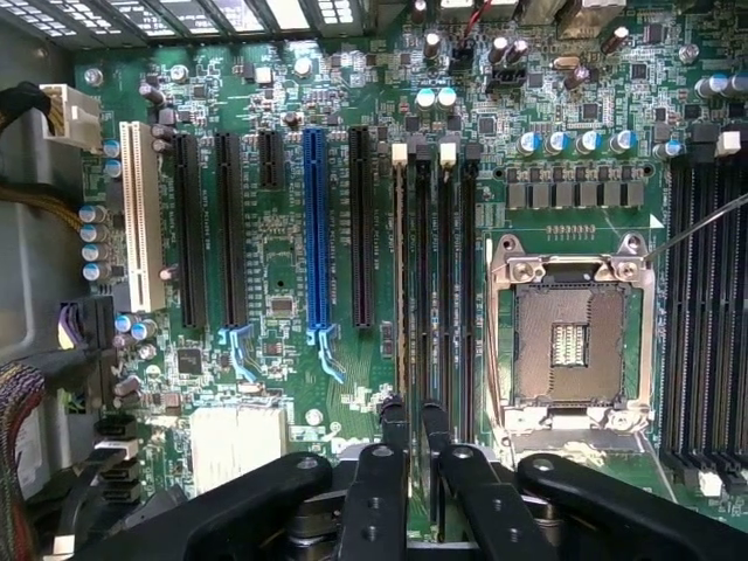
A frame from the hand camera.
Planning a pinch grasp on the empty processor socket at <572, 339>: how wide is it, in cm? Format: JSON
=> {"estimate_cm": 4.8}
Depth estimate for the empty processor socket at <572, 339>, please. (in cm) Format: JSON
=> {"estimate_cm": 21.4}
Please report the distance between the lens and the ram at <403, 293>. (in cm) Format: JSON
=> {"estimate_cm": 21.5}
